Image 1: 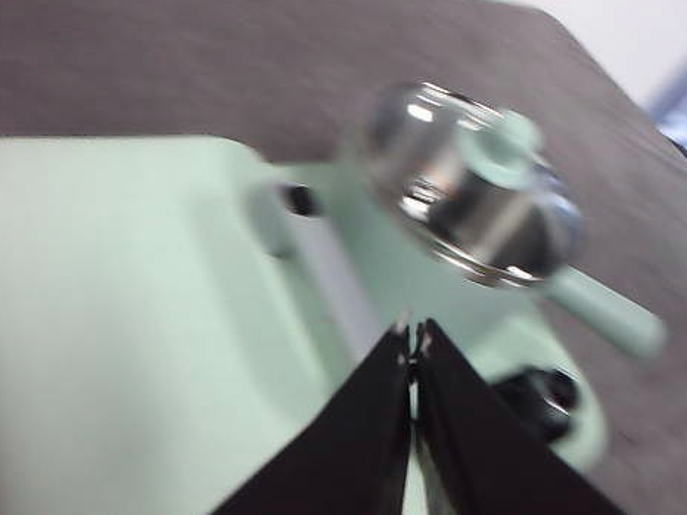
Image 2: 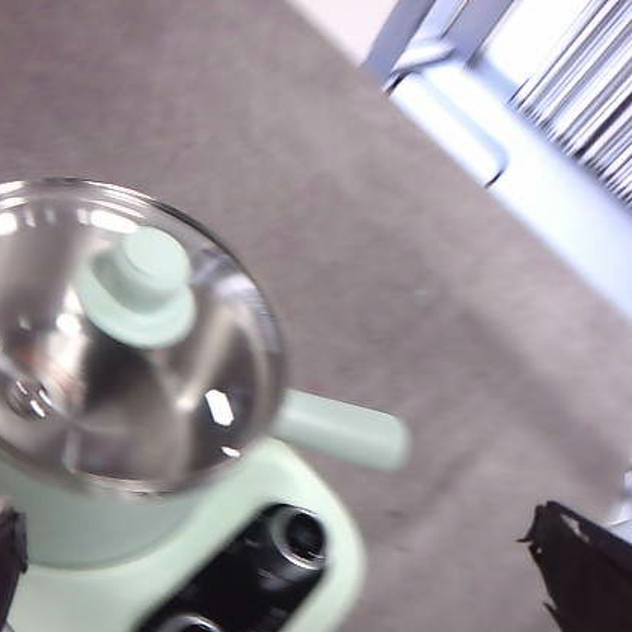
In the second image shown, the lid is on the left.
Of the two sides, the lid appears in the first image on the right.
